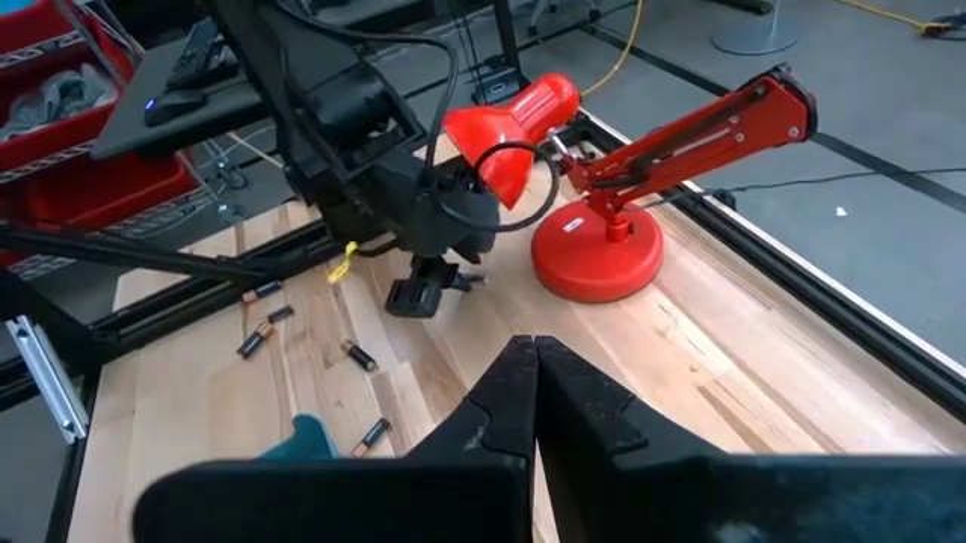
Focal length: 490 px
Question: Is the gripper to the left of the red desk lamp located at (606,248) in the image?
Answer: Yes.

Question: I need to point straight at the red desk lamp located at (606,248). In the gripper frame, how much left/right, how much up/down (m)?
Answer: Right: 0.113 m; down: 0.105 m.

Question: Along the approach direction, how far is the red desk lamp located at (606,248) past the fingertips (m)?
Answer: 0.415 m.

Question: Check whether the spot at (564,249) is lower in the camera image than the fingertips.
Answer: No.

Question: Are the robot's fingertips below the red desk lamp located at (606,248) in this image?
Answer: Yes.

